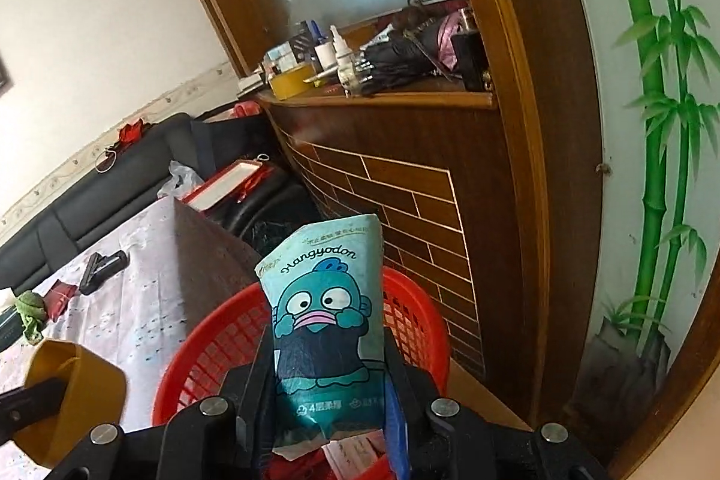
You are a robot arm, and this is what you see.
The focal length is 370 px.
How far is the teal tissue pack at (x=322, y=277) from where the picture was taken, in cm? 10.8 cm.
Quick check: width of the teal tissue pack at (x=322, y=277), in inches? 1.2 in.
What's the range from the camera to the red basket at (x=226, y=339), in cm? 30.1 cm.
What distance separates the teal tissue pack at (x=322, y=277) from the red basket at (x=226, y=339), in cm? 22.3 cm.
